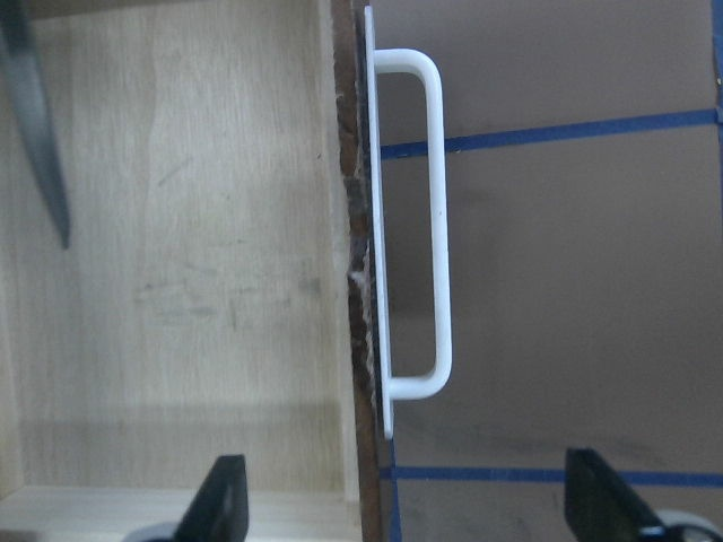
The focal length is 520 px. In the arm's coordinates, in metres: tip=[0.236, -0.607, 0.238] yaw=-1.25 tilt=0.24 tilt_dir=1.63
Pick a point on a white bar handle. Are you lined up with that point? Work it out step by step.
White bar handle: at (388, 61)
Going straight down, the gripper lands at: (434, 386)
Gap right in the image: about -0.018 m
Gap up in the image: about 0.154 m
Image right, in the arm's axes = (cos(yaw), sin(yaw)) = (cos(-1.25), sin(-1.25)) = (0.315, -0.949)
Image up, in the arm's axes = (-sin(yaw), cos(yaw)) = (0.949, 0.315)
Move = gap right * image right + gap up * image up = -0.018 * (0.315, -0.949) + 0.154 * (0.949, 0.315) = (0.140, 0.066) m
Target = tip + move = (0.236, -0.607) + (0.140, 0.066) = (0.376, -0.541) m
Length of the move = sqrt(0.140^2 + 0.066^2) = 0.155 m
Lined up (within 0.02 m)? 0.155 >= 0.02, so no
